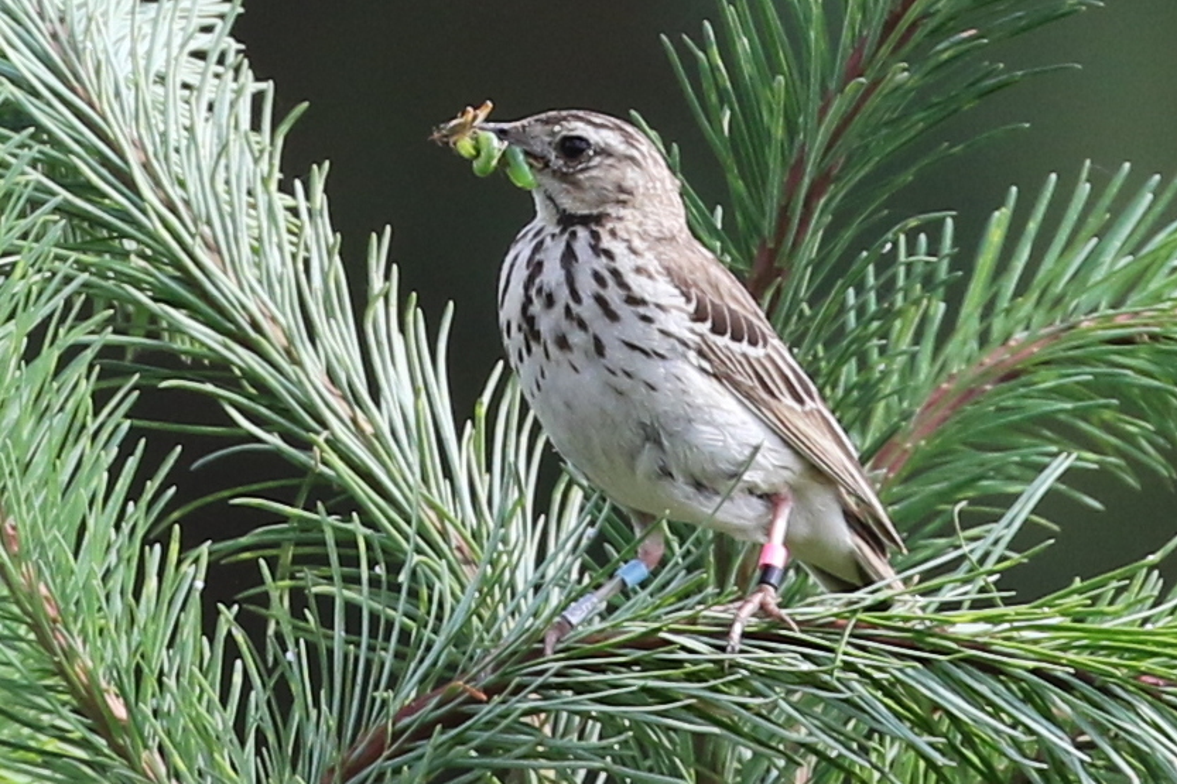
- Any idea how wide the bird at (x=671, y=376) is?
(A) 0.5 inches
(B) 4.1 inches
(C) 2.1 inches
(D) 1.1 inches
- C
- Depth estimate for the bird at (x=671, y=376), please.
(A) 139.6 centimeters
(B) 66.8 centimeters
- B
